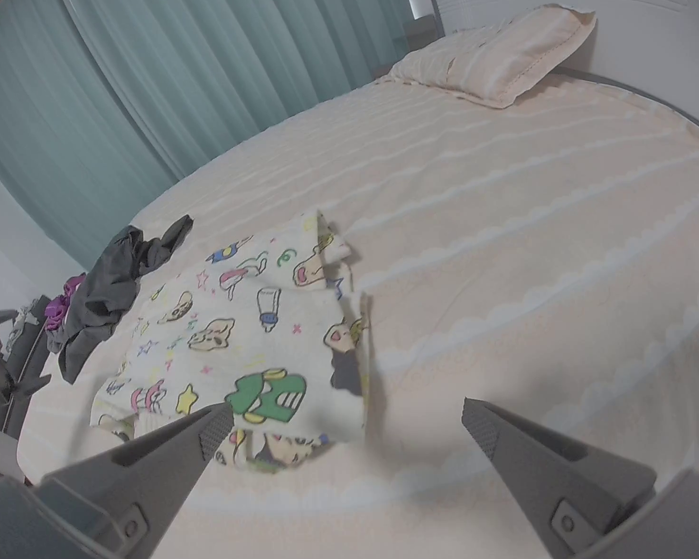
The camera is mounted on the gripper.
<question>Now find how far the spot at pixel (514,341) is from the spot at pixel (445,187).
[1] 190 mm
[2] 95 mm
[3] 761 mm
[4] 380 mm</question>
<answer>[1]</answer>
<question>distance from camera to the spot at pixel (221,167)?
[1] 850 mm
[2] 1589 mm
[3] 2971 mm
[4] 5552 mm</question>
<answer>[1]</answer>
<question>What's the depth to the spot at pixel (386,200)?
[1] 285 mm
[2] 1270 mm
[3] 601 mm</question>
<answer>[1]</answer>
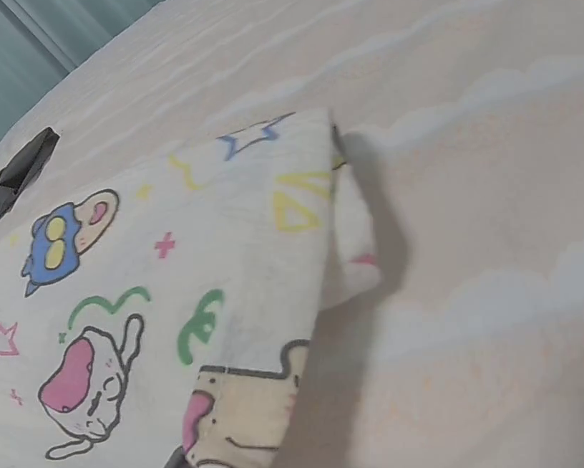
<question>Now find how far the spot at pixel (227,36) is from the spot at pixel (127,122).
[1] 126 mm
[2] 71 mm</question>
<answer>[1]</answer>
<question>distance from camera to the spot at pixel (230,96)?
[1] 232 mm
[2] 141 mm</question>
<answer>[1]</answer>
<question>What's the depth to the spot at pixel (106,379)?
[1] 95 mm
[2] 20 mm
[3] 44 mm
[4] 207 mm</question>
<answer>[1]</answer>
